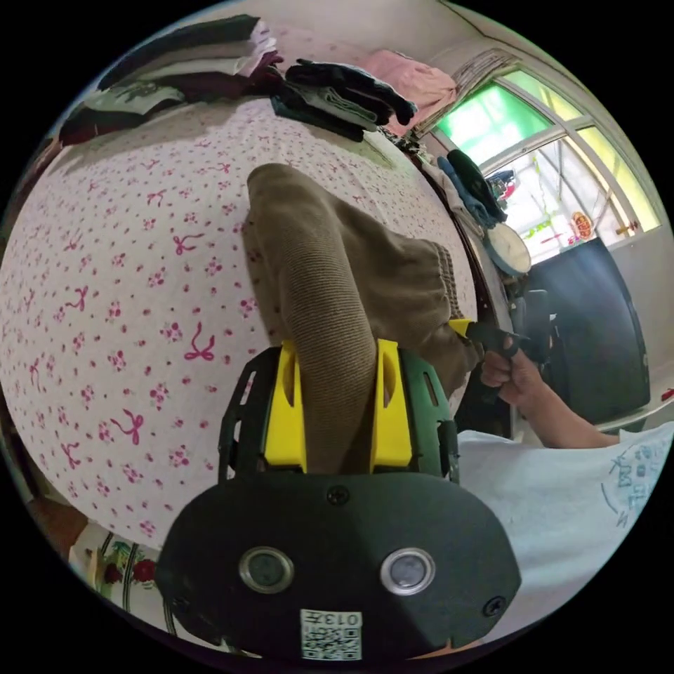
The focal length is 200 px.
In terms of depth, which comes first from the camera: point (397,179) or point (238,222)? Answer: point (238,222)
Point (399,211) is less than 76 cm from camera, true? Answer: yes
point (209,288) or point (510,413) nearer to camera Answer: point (209,288)
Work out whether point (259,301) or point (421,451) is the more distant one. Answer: point (259,301)
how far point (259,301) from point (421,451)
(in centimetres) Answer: roughly 16.7 cm
